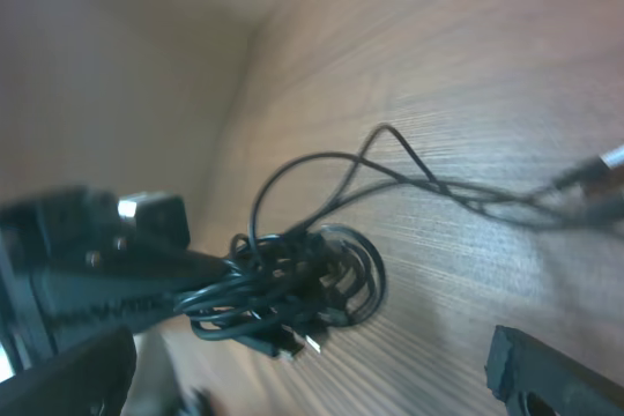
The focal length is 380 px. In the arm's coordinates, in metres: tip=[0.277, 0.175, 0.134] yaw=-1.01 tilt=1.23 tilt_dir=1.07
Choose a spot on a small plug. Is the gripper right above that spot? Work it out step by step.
Small plug: at (594, 169)
Going straight down, the gripper lands at: (577, 383)
Gap right in the picture ~ 0.041 m
Gap up in the picture ~ 0.095 m
Picture right, in the arm's axes = (cos(yaw), sin(yaw)) = (cos(-1.01), sin(-1.01)) = (0.532, -0.847)
Picture up, in the arm's axes = (-sin(yaw), cos(yaw)) = (0.847, 0.532)
Move = gap right * picture right + gap up * picture up = 0.041 * (0.532, -0.847) + 0.095 * (0.847, 0.532) = (0.102, 0.016) m
Target = tip + move = (0.277, 0.175) + (0.102, 0.016) = (0.379, 0.191) m
Distance to move = sqrt(0.102**2 + 0.016**2) = 0.103 m
Lined up (within 0.02 m)? 0.103 >= 0.02, so no
